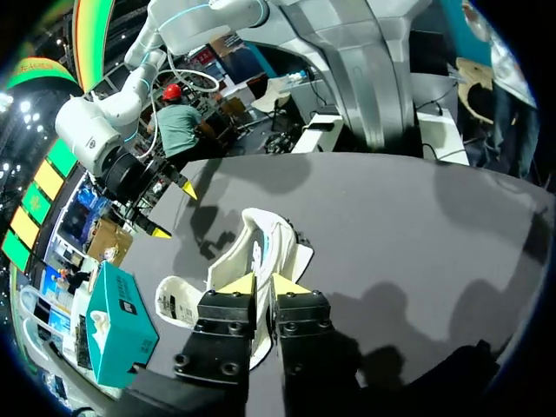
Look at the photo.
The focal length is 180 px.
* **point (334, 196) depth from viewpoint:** 335 mm
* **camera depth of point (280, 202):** 398 mm
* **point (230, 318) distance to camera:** 71 mm
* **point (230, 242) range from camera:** 400 mm
